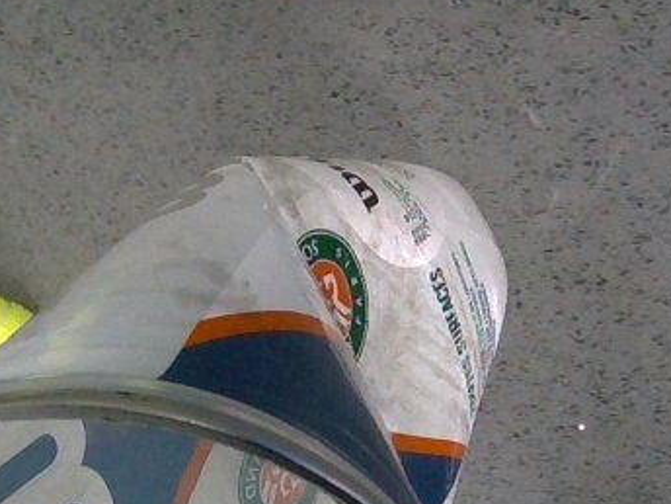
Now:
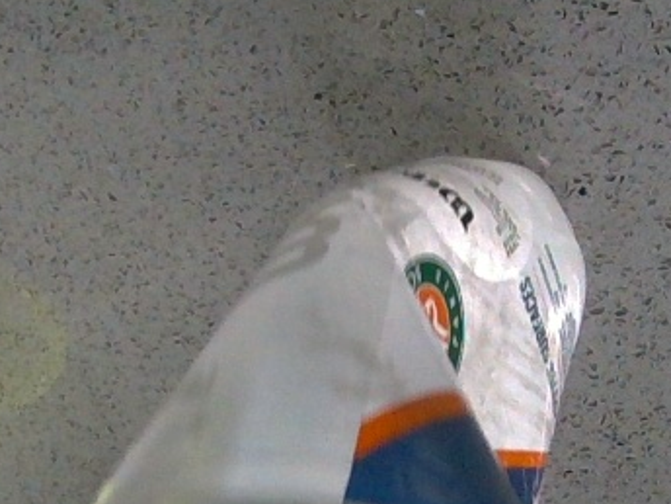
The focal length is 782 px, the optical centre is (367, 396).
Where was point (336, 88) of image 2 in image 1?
[349, 88]
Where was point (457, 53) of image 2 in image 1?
[451, 56]
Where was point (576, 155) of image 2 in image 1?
[556, 142]
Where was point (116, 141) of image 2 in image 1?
[165, 135]
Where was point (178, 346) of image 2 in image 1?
hidden
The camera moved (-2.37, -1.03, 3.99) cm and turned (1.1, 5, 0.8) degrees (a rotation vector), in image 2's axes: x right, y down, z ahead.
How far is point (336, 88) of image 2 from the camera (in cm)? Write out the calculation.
Same point in image 1: (349, 88)
Lens distortion: small
Corrected for the turn = (349, 88) rotated by (-1.1, -5, -0.8) degrees = (277, 104)
Shift in x = 277 − 336 = -59 px
Pixels from centre = 277 − 367 = -90 px
Depth = (focal length × move right − pixels from centre × move ahead) / shift = (782 × (-2.37) − (-90) × 3.99) / (-59) = (-1853.34 − (-359.1)) / (-59) = -1494.24 / (-59) = 25.3 cm
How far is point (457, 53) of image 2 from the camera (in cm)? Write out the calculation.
Same point in image 1: (451, 56)
Lens distortion: small
Corrected for the turn = (451, 56) rotated by (-1.1, -5, -0.8) degrees = (377, 75)
Shift in x = 377 − 457 = -80 px
Pixels from centre = 377 − 367 = 10 px
Depth = (focal length × move right − pixels from centre × move ahead) / shift = (782 × (-2.37) − 10 × 3.99) / (-80) = (-1853.34 − 39.9) / (-80) = -1893.24 / (-80) = 23.7 cm
